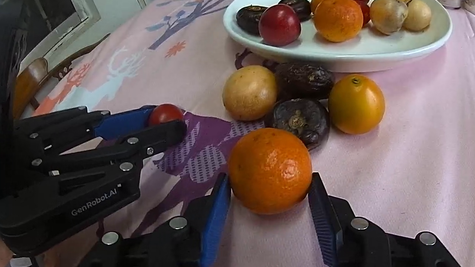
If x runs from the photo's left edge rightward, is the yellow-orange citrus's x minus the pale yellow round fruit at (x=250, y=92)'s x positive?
yes

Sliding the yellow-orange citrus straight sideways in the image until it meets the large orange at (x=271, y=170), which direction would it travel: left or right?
left

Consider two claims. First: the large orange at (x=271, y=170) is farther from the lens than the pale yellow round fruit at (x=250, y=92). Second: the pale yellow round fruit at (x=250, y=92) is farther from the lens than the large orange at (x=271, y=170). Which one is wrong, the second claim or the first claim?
the first claim

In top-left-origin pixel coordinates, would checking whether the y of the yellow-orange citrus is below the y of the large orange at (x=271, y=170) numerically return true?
yes

